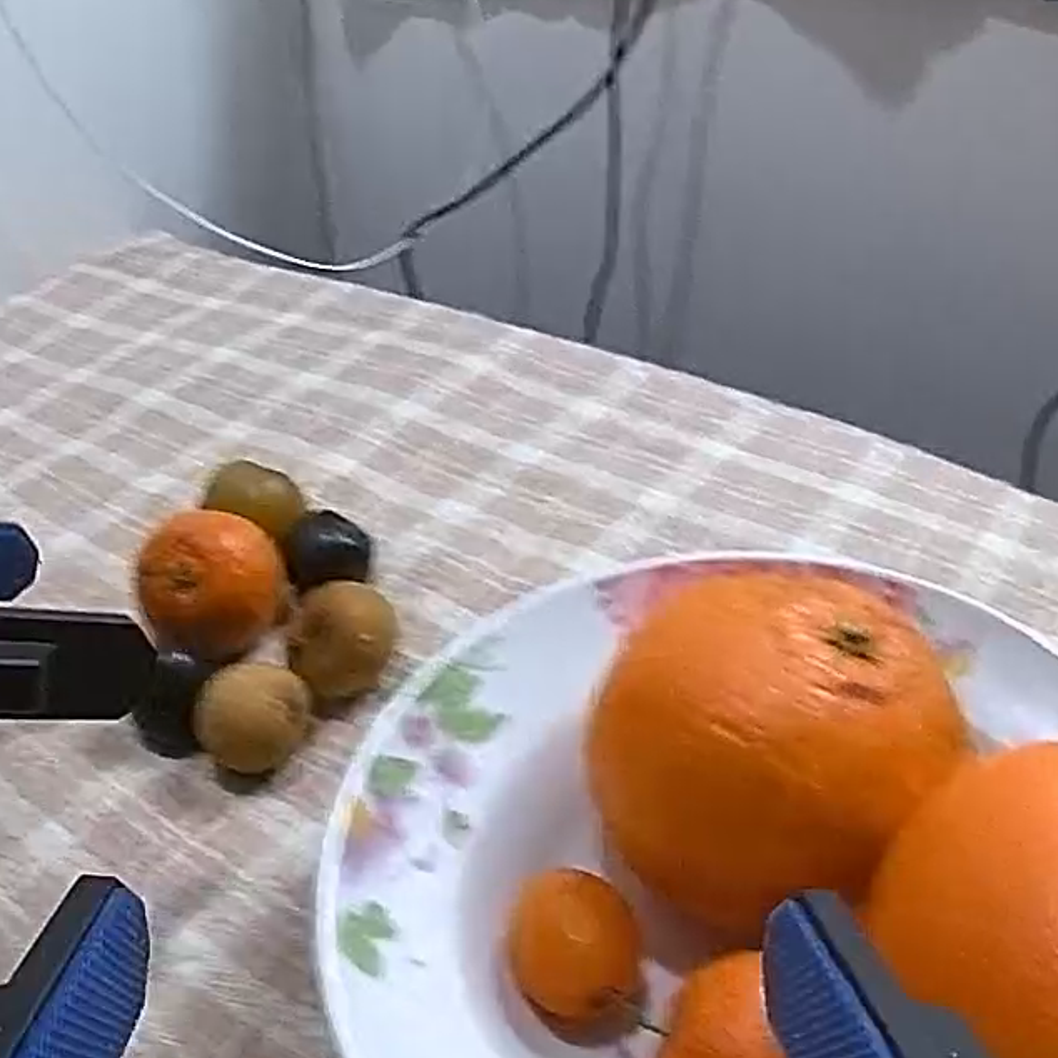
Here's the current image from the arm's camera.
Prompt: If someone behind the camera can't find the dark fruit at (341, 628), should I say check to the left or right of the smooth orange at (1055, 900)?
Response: left

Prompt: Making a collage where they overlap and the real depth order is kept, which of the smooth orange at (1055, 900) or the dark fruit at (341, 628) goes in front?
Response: the smooth orange

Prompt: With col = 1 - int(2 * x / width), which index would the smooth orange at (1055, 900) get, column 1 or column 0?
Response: column 0

